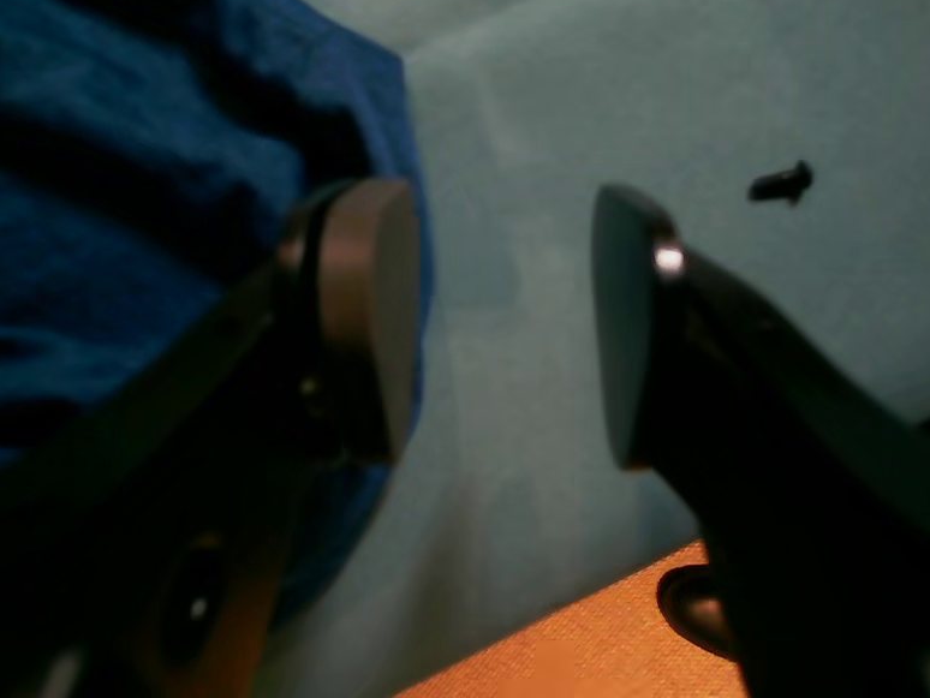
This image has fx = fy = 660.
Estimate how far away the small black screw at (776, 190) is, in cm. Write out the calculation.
True span ≈ 2.0 cm
Opposite edges: (751, 201), (812, 176)
Apparent span = √((812 − 751)² + (201 − 176)²) = 66 px
Depth = focal length × true span ÷ apparent span = 660 × 2.0 ÷ 66 = 20.0 cm
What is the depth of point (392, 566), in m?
0.18
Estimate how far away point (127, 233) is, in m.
0.18
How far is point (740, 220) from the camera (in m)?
0.20
